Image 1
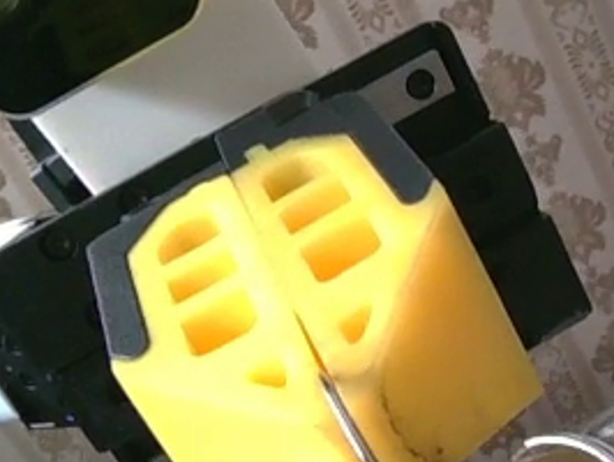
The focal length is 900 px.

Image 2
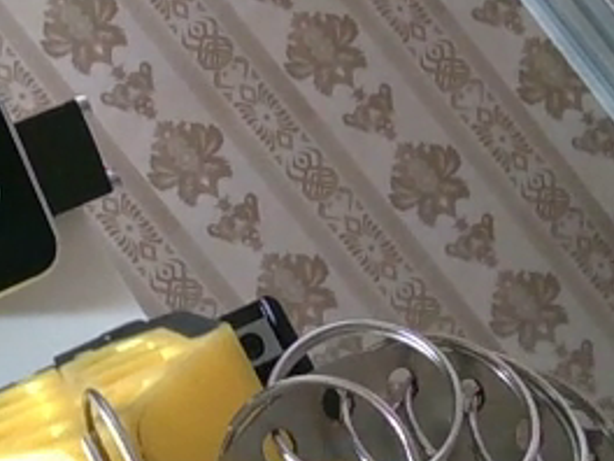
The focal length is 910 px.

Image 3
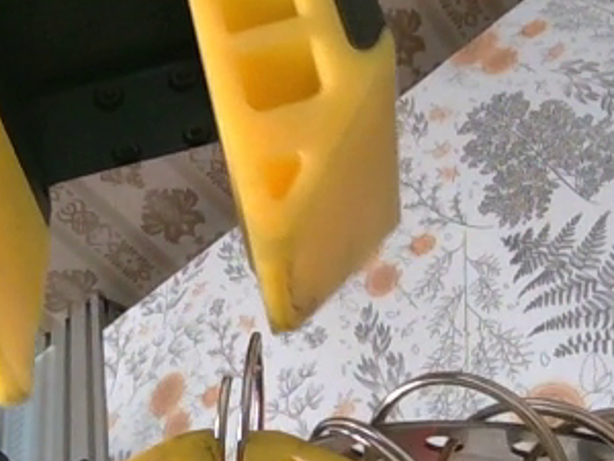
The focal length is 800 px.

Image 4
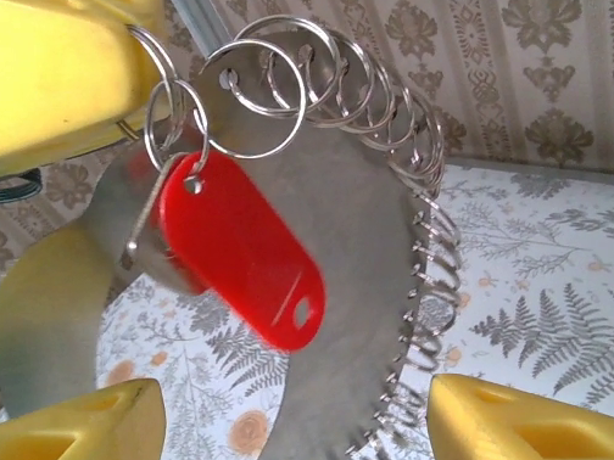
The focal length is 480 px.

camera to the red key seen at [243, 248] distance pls About 0.087 metres.
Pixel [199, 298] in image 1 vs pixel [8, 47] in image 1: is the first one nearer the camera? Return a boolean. true
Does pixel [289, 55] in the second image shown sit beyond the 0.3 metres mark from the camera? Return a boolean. true
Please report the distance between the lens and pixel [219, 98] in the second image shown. It's about 0.725 metres away.
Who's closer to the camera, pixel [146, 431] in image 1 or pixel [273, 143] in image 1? Pixel [273, 143] in image 1 is the nearer one.
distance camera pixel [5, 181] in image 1 It's roughly 0.756 metres from the lens.
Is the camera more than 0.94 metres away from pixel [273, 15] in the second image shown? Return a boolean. false
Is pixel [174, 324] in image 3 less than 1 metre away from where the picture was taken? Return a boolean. true
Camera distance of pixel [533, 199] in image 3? 0.569 metres, roughly.
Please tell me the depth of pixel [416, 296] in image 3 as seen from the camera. It's roughly 0.580 metres from the lens.
